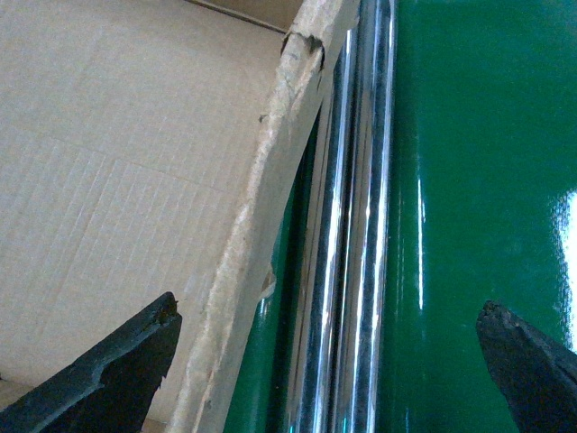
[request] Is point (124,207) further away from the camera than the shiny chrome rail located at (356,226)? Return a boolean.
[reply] false
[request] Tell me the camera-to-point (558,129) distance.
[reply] approximately 325 millimetres
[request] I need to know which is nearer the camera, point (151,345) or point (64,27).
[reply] point (151,345)
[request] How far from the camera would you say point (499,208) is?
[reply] approximately 296 millimetres
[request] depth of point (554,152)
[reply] approximately 317 millimetres
